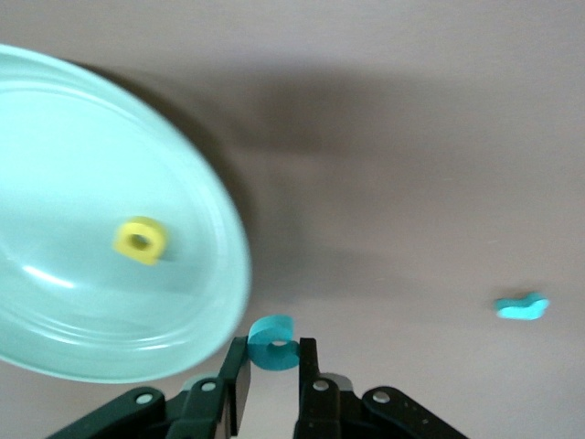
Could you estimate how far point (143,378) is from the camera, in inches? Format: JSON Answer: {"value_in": 9}
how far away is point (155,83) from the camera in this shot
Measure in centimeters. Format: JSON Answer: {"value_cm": 16}
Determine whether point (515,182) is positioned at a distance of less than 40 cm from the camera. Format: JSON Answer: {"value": true}
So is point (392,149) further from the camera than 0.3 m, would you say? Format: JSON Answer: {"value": false}
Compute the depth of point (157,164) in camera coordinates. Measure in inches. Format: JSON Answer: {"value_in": 7}
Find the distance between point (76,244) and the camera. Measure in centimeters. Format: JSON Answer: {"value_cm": 21}
